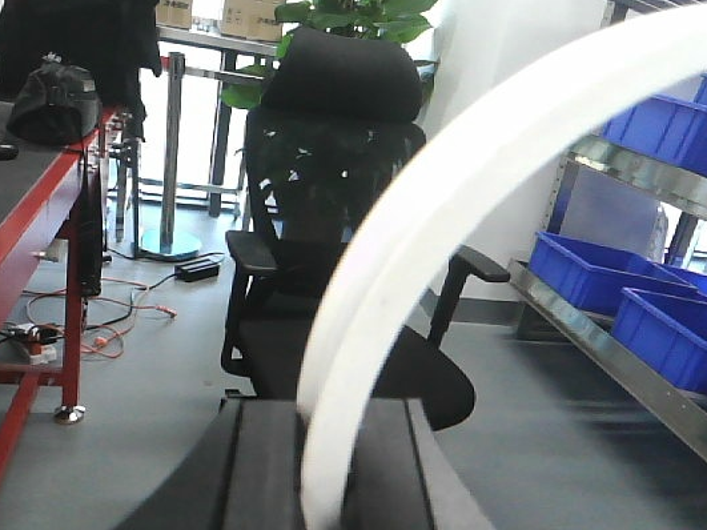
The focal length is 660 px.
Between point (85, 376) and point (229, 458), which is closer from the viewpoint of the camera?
point (229, 458)

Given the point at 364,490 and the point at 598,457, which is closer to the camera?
the point at 364,490

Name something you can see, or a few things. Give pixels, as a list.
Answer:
- potted plant [361,5]

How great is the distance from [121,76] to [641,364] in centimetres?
178.8

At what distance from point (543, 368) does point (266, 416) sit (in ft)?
9.261

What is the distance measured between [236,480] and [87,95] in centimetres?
134.3

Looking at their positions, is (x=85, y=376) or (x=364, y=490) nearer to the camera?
(x=364, y=490)

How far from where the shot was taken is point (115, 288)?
2660 mm

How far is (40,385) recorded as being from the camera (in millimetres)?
1954

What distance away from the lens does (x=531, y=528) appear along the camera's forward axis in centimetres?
186.2

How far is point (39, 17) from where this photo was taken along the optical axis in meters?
1.775

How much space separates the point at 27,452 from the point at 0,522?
0.254 metres

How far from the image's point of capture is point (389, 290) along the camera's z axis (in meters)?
0.085

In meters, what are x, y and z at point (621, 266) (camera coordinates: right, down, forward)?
(1.019, 0.006, 2.604)

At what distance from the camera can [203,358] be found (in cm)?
228.7

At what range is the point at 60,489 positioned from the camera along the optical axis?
160.4cm

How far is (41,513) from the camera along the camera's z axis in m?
1.521

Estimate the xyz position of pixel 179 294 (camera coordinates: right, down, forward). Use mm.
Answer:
(-732, 125, 2713)
